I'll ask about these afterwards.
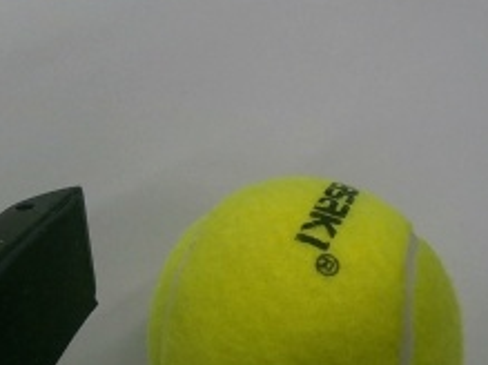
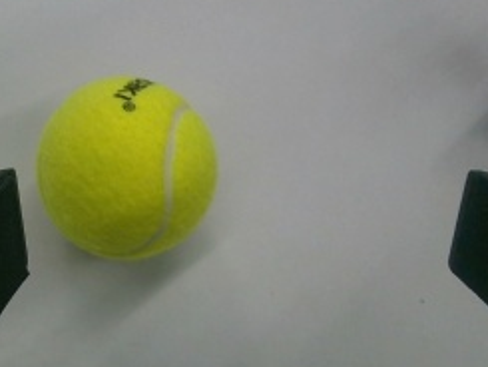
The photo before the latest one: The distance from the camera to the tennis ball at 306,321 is 0.08 m.
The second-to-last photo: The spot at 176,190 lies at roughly 0.15 m from the camera.
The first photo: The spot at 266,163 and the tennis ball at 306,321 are 0.09 m apart.
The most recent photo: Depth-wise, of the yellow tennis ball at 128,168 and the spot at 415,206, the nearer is the yellow tennis ball at 128,168.
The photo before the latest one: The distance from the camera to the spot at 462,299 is 0.15 m.
